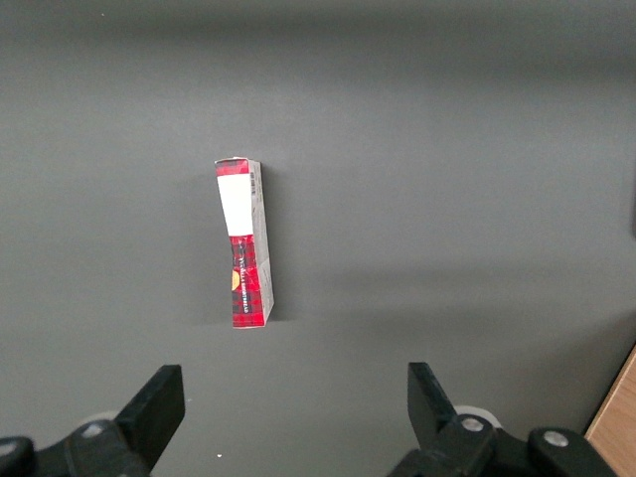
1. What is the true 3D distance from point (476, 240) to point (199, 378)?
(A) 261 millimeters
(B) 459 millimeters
(B)
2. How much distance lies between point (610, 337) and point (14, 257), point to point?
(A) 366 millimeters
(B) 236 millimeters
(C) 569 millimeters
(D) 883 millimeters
(D)
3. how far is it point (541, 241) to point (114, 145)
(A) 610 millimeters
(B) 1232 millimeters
(A)
